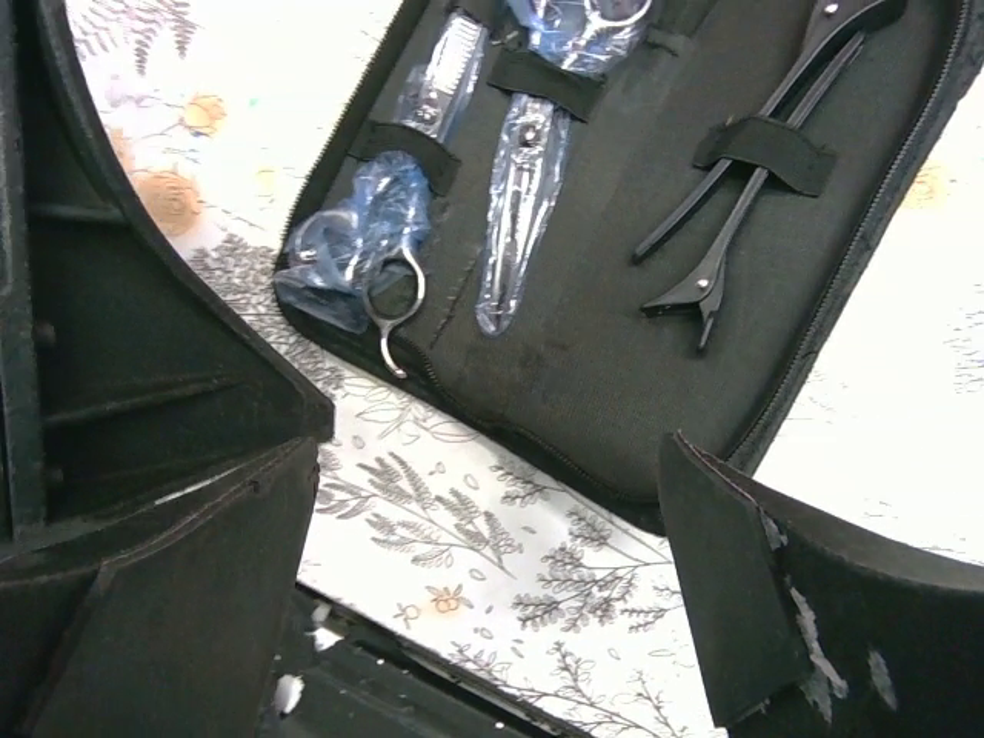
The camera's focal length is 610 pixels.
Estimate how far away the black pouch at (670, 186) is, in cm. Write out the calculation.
Physical size ~ 15.5 cm
Endpoints: (479, 80), (853, 288)
Apparent size = sqrt((853 - 479)**2 + (288 - 80)**2) = 428 px
Depth = focal length * physical size / apparent size = 610 * 15.5 / 428 = 22.1 cm
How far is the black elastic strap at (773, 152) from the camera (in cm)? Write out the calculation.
Physical size ~ 4.3 cm
Endpoints: (708, 135), (833, 168)
Apparent size = sqrt((833 - 708)**2 + (168 - 135)**2) = 129 px
Depth = focal length * physical size / apparent size = 610 * 4.3 / 129 = 20.3 cm
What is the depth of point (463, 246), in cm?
23.4
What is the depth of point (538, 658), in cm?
23.6
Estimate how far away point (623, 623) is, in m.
0.233
